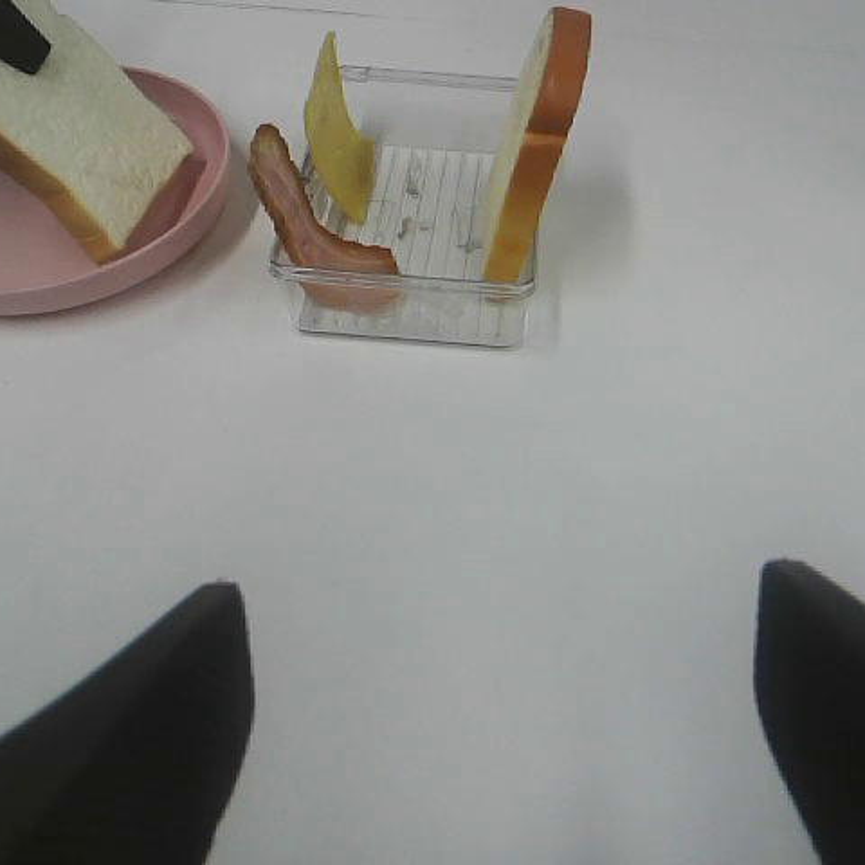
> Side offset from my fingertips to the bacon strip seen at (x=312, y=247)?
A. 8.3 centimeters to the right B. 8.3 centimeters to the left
B
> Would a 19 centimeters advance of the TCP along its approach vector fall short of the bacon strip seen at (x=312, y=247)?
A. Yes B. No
A
